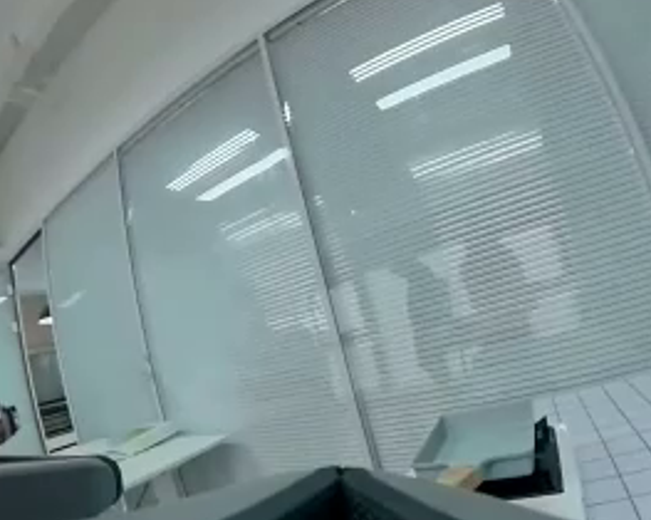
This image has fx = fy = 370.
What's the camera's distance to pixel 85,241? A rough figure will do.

roughly 7 ft

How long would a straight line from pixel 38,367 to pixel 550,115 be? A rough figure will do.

roughly 13 ft

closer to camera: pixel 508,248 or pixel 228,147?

pixel 508,248

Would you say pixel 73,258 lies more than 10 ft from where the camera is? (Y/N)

N

